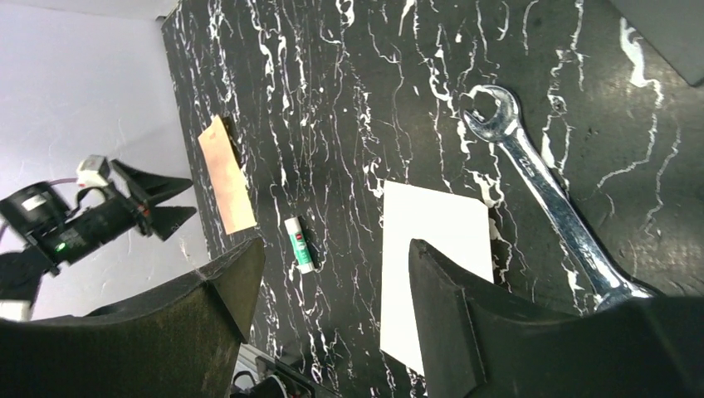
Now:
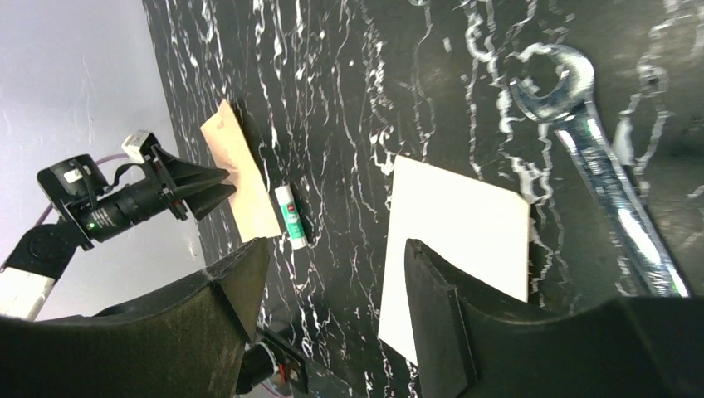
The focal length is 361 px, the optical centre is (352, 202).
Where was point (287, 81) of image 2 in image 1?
[294, 129]
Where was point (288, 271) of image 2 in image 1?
[297, 298]
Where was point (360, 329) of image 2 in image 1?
[364, 344]
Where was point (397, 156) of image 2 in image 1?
[385, 181]
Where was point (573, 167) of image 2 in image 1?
[517, 173]
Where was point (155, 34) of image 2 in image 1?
[180, 99]
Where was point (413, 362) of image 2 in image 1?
[415, 368]
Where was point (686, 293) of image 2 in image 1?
[610, 265]
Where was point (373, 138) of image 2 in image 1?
[365, 168]
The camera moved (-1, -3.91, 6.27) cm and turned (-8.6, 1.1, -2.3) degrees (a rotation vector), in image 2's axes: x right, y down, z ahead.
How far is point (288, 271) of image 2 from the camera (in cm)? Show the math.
In image 1: (297, 298)
Lens distortion: small
Corrected for the turn = (297, 298) rotated by (8.6, -1.1, 2.3) degrees = (289, 240)
Shift in y = 240 − 271 = -31 px
Pixels from centre = 240 − 202 = 38 px
Depth = (focal length × move down − pixels from centre × move ahead) ÷ shift = (361 × (-3.91) − 38 × 6.27) ÷ (-31) = (-1411.51 − 238.26) ÷ (-31) = -1649.77 ÷ (-31) = 53.2 cm
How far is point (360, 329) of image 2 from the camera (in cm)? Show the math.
In image 1: (364, 344)
Lens distortion: small
Corrected for the turn = (364, 344) rotated by (8.6, -1.1, 2.3) degrees = (352, 285)
Shift in y = 285 − 329 = -44 px
Pixels from centre = 285 − 202 = 83 px
Depth = (focal length × move down − pixels from centre × move ahead) ÷ shift = (361 × (-3.91) − 83 × 6.27) ÷ (-44) = (-1411.51 − 520.41) ÷ (-44) = -1931.92 ÷ (-44) = 43.9 cm
